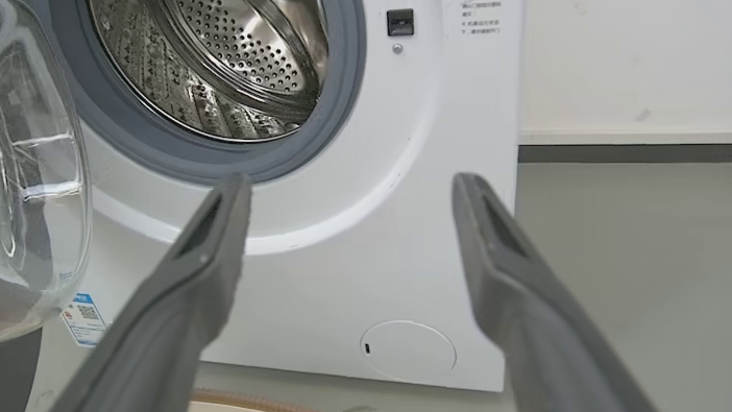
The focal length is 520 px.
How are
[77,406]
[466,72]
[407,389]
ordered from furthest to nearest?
[407,389] → [466,72] → [77,406]

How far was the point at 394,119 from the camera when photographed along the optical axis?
47.8cm

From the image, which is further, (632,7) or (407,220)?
(632,7)

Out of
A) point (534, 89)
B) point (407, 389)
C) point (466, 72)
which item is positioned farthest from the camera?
point (534, 89)

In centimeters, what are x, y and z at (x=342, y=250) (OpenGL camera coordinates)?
(-2.7, -4.7, -56.2)

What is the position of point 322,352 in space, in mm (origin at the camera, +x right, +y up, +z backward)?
(-57, -184, -672)

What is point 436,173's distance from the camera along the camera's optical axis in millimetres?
484

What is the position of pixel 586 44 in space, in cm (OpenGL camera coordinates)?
(41.4, 30.5, -96.5)

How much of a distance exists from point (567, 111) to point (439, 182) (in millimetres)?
672

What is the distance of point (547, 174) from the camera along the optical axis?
109.2cm

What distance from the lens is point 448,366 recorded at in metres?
0.646

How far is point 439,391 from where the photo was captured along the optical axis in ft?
2.310

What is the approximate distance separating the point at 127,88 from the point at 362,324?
1.304 ft

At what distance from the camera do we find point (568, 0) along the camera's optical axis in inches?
36.39

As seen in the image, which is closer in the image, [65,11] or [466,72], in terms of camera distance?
[466,72]

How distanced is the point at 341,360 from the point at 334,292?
0.121 meters

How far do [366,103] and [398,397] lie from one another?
0.415 m

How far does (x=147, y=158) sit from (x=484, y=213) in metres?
0.538

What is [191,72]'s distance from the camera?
33.38 inches

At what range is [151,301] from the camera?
3.11 inches

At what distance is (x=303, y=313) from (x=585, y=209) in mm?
611

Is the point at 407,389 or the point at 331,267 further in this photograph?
the point at 407,389

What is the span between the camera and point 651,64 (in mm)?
969
